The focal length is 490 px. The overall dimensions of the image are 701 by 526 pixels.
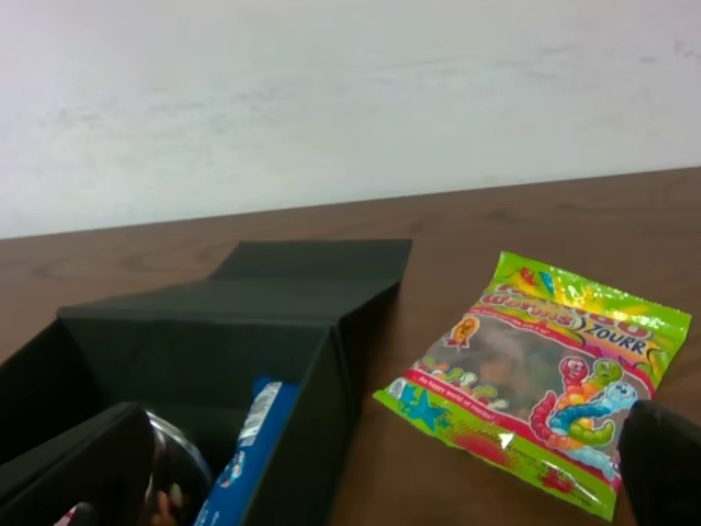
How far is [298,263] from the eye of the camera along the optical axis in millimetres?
506

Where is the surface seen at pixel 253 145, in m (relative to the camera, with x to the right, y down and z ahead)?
(-0.117, -0.142, 0.602)

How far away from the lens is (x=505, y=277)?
39.2cm

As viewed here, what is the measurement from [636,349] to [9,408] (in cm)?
38.8

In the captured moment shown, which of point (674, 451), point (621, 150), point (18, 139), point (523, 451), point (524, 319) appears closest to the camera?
point (674, 451)

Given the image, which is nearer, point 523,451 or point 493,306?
point 523,451

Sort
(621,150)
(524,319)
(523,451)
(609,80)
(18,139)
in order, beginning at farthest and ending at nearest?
(18,139) → (621,150) → (609,80) → (524,319) → (523,451)

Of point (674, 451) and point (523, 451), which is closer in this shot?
point (674, 451)

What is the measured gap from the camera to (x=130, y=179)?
641mm

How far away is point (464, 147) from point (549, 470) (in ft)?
1.35

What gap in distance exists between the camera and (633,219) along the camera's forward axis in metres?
0.47

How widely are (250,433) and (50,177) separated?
21.87 inches

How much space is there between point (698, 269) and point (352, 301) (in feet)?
0.94

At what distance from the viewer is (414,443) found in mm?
292

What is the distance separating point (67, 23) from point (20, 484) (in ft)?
2.07

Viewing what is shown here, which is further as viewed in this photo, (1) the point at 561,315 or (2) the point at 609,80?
(2) the point at 609,80

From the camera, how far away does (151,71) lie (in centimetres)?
57.1

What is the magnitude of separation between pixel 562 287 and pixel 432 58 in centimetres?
30.4

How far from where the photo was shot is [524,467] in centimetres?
25.0

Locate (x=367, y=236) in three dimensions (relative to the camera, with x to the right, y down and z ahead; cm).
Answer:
(2.0, -2.9, 53.2)

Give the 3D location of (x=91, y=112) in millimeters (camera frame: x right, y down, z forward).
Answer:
(-310, -181, 602)

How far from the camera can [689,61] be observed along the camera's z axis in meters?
0.50

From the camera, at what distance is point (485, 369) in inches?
11.77
